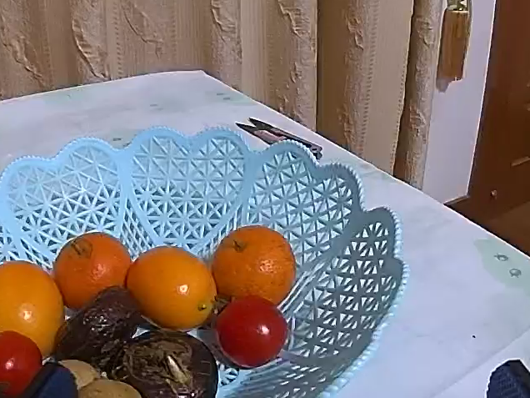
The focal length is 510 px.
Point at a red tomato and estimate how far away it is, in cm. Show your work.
Location: (252, 330)
Edge pixels: (225, 306), (275, 355)
Span in the image = sqrt((275 - 225)**2 + (355 - 306)**2) = 70 px
True span ~ 2.8 cm
Depth = focal length * true span / span in the image = 510 * 2.8 / 70 = 20.4 cm
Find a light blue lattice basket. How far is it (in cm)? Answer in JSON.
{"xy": [169, 187], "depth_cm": 28.4}
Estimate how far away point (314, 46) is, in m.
0.844
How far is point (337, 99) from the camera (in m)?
0.939
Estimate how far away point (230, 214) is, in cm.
27.5
